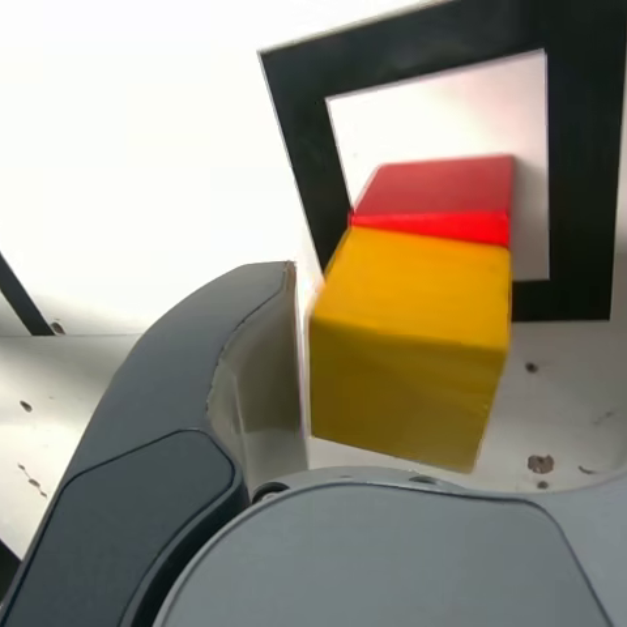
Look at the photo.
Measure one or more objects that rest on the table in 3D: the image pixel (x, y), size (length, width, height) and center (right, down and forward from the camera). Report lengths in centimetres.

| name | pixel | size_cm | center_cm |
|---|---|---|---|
| red cube | [463, 199] | [3.9, 0.8, 4.0] | [3.5, -3.5, 14.5] |

